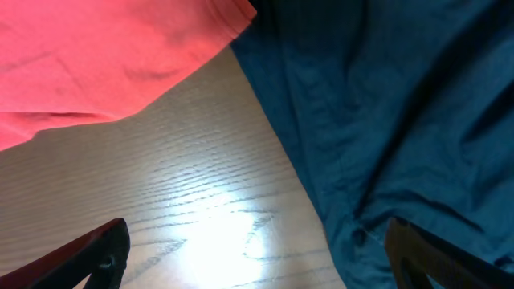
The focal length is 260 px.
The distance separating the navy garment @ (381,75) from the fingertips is 17.5 cm.
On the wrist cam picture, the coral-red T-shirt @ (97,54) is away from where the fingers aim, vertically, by 5.0 cm up.
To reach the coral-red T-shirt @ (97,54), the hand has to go left.
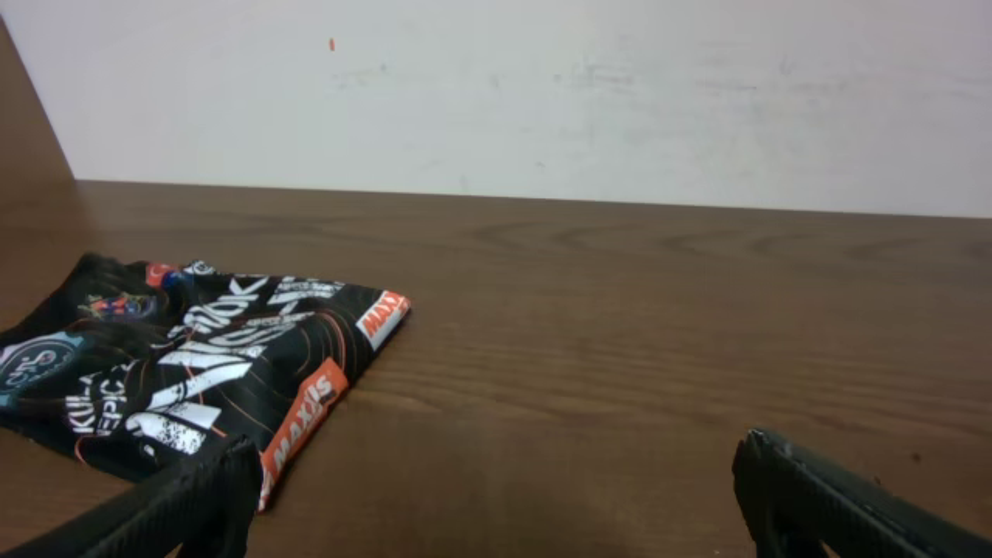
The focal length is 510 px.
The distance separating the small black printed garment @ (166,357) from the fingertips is 26.3 cm.
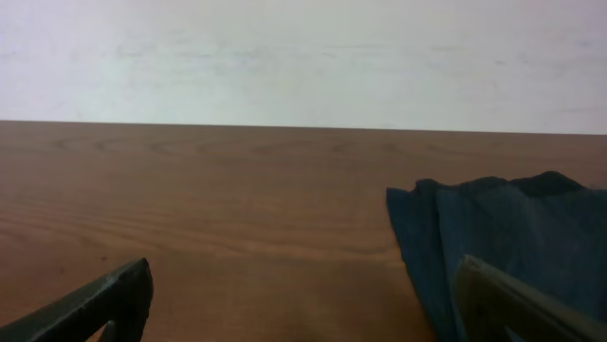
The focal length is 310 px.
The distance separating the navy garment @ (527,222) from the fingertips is 34.9 cm.
